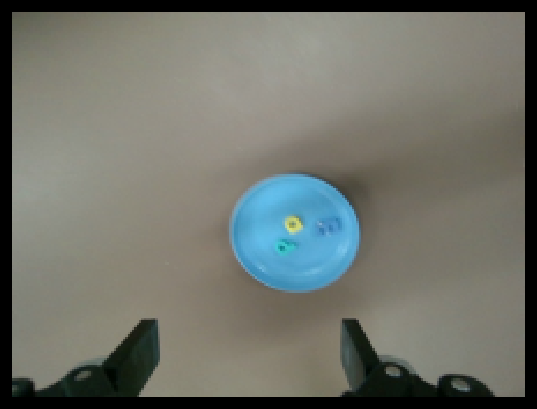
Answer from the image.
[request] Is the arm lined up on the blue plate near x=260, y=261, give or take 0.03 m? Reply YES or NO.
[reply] NO
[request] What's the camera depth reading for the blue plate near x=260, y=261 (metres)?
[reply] 0.515 m
